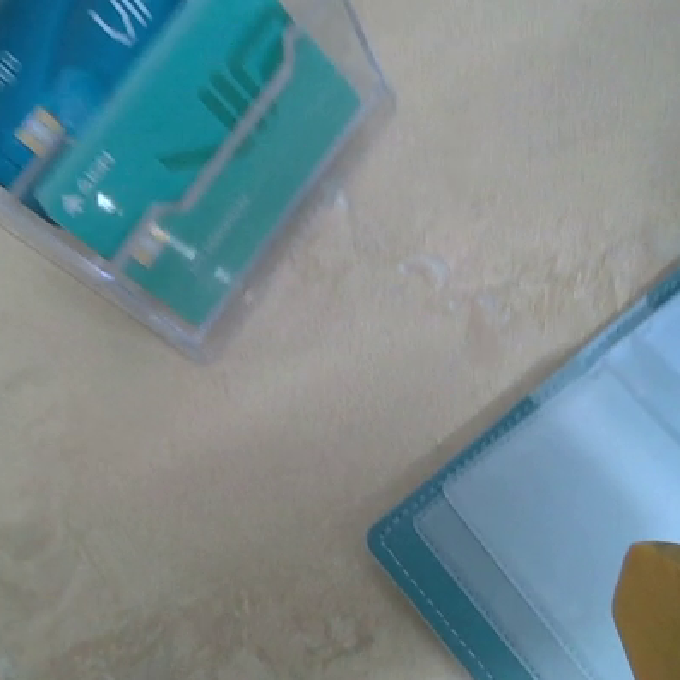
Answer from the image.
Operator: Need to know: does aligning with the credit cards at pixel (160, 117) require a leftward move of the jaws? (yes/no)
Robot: yes
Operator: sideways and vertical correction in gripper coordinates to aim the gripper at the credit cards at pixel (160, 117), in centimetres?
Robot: left by 3.2, then up by 4.6
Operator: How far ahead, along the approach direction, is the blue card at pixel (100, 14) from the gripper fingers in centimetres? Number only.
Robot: 13.2
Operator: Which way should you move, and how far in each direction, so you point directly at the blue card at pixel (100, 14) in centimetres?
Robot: left by 4.9, then up by 7.1
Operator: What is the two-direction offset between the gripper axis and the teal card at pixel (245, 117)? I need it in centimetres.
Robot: left by 0.9, then up by 4.6
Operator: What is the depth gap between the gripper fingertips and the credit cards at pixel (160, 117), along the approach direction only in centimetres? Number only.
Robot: 11.5
